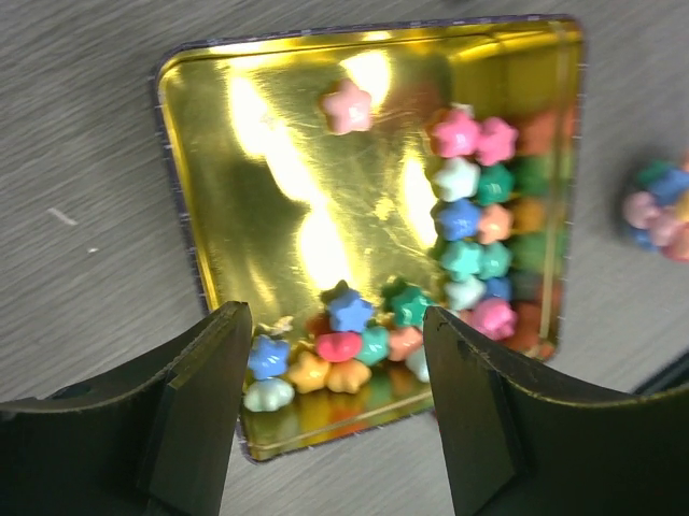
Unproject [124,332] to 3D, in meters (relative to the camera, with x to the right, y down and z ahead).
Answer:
(-0.106, 0.035, 0.201)

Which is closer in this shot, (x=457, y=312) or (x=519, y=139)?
(x=519, y=139)

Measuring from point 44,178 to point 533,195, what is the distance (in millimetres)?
224

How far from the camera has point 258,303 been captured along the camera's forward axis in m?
0.215

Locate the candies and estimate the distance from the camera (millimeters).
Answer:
[474,230], 231 millimeters

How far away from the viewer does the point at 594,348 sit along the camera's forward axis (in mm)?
322

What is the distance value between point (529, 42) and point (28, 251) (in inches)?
9.39

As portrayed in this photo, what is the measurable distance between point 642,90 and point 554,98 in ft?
0.388

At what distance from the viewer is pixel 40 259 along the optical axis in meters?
0.180

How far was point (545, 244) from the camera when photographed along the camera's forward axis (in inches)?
8.55

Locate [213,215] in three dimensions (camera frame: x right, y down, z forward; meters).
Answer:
(-0.061, -0.021, 0.195)

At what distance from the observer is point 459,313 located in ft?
0.797

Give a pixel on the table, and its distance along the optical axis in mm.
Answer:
(87, 161), 175 mm

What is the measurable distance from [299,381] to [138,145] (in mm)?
137

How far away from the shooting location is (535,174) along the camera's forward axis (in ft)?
0.693

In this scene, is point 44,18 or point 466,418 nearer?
point 466,418

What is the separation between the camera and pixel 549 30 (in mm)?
177

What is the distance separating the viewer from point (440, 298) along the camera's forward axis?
245 millimetres

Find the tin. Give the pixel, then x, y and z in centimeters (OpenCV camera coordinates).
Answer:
(270,215), at (-3.6, -2.2, 20.4)

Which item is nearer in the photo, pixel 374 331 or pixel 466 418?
pixel 466 418
